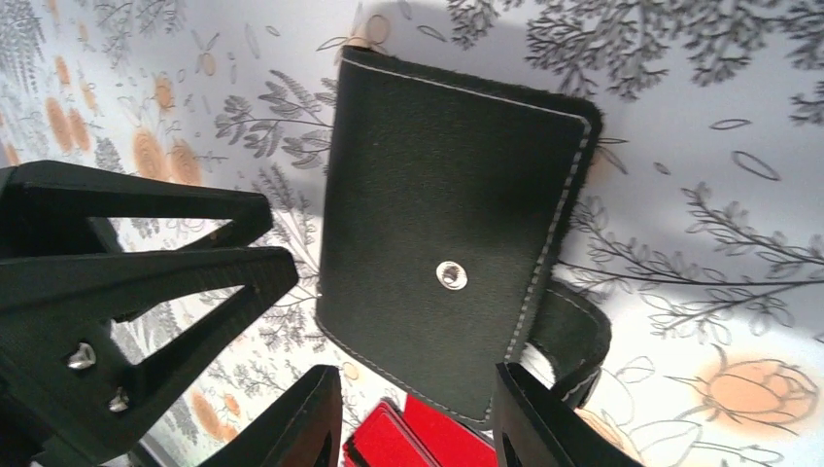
**What is the position of the red card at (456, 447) in centimeters, measured from the camera along the axes x forward, y left, z up?**
(15.9, -1.6, -8.0)

